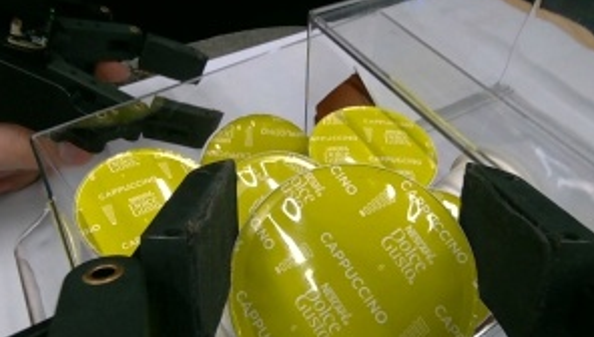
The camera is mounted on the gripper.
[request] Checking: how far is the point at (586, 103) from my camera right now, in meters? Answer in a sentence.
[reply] In this image, the depth of the point at (586, 103) is roughly 0.289 m.
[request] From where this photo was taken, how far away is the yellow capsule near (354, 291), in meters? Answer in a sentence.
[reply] Looking through the camera, the yellow capsule near (354, 291) is about 0.087 m away.
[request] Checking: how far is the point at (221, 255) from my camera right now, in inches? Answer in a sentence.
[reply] The point at (221, 255) has a depth from the camera of 3.4 in.
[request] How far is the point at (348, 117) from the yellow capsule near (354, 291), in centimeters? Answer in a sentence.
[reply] The vector from the point at (348, 117) to the yellow capsule near (354, 291) has a length of 11.3 cm.
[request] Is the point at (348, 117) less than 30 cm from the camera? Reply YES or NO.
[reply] YES.
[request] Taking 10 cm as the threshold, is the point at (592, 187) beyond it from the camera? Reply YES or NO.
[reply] YES.
